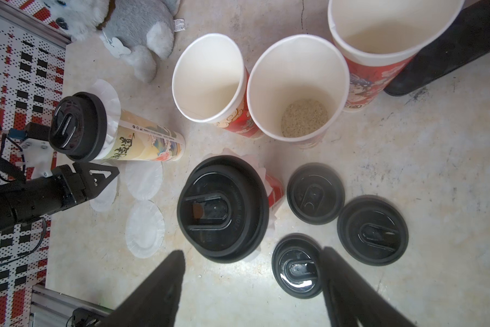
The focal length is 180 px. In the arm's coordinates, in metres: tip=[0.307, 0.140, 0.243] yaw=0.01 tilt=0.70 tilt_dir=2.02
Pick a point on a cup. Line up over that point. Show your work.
Cup: pixel (211, 74)
Spot straight below the gripper: (297, 216)
Gap right in the image: about -0.090 m
Gap up in the image: about 0.179 m
Image right, in the arm's axes = (cos(yaw), sin(yaw)) = (cos(0.01), sin(0.01)) = (1.000, 0.010)
Image up, in the arm's axes = (-sin(yaw), cos(yaw)) = (-0.010, 1.000)
Move = gap right * image right + gap up * image up = -0.090 * (1.000, 0.010) + 0.179 * (-0.010, 1.000) = (-0.092, 0.178) m
Goal = tip + move = (0.307, 0.140) + (-0.092, 0.178) = (0.215, 0.318) m
Length of the move = sqrt((-0.092)^2 + 0.178^2) = 0.200 m
Lined up before the move (within 0.02 m)? 0.200 >= 0.02, so no
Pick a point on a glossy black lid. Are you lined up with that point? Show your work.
Glossy black lid: pixel (296, 252)
Spot straight below the gripper: (297, 216)
Gap right in the image: about -0.004 m
Gap up in the image: about -0.052 m
Image right, in the arm's axes = (cos(yaw), sin(yaw)) = (cos(0.01), sin(0.01)) = (1.000, 0.010)
Image up, in the arm's axes = (-sin(yaw), cos(yaw)) = (-0.010, 1.000)
Move = gap right * image right + gap up * image up = -0.004 * (1.000, 0.010) + (-0.052) * (-0.010, 1.000) = (-0.003, -0.052) m
Goal = tip + move = (0.307, 0.140) + (-0.003, -0.052) = (0.304, 0.088) m
Length of the move = sqrt((-0.003)^2 + (-0.052)^2) = 0.052 m
Lined up (within 0.02 m)? 0.052 >= 0.02, so no
